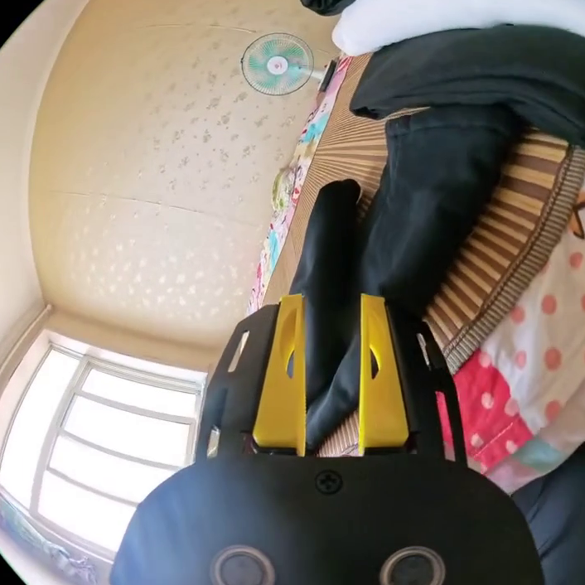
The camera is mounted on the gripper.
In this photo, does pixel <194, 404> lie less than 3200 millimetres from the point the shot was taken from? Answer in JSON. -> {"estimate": true}
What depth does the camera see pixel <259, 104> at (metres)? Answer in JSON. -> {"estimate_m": 1.276}
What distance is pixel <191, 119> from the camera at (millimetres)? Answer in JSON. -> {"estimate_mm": 1287}
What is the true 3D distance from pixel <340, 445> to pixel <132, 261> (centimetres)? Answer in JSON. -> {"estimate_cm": 222.8}
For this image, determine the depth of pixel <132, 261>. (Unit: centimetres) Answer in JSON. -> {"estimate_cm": 181.3}
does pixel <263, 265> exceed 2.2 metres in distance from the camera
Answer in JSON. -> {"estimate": false}
